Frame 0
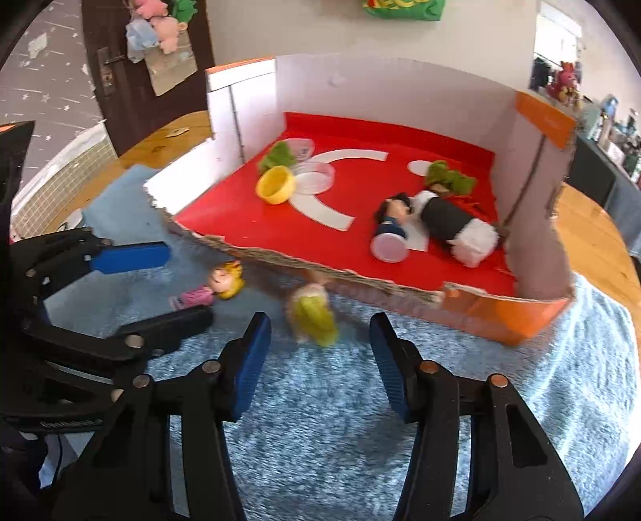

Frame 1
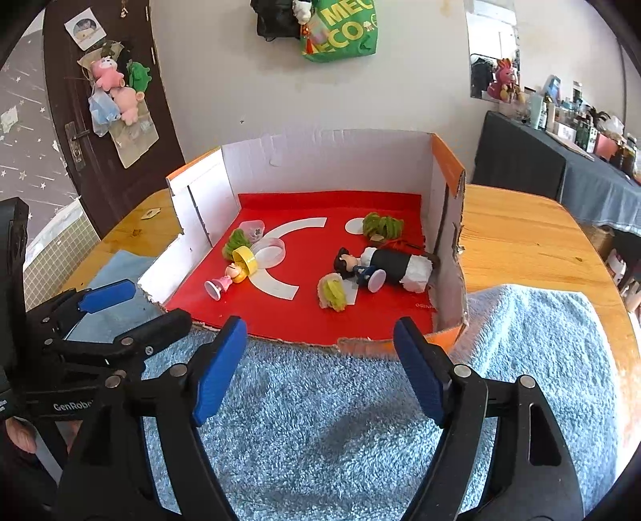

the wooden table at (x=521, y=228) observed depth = 26.3 centimetres
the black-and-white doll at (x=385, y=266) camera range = 21.1 centimetres
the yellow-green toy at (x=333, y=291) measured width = 2.3 centimetres
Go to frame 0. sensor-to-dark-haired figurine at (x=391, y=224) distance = 14.2 centimetres
